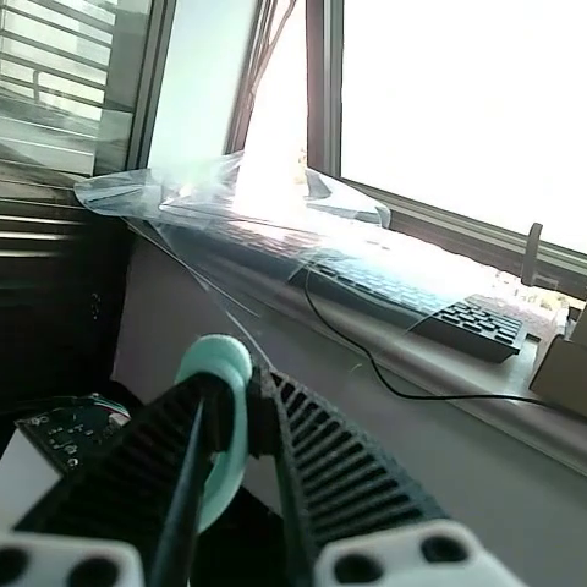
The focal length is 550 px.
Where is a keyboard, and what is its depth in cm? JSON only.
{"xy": [295, 257], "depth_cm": 58.2}
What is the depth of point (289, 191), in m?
0.76
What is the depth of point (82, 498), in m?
0.09
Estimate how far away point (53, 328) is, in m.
0.77
